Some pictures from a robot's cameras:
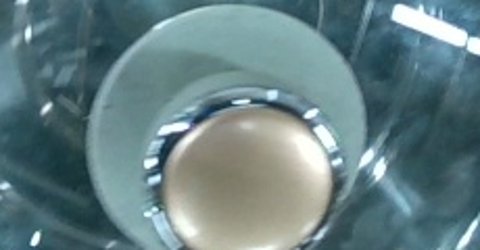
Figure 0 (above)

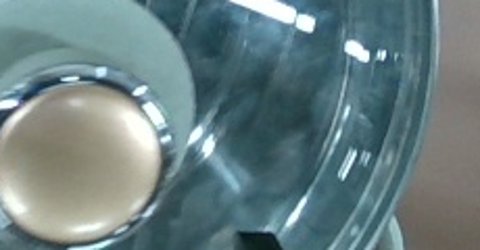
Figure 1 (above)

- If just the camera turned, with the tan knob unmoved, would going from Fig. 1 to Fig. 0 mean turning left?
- Yes.
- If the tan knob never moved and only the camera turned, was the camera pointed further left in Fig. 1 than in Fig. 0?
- No.
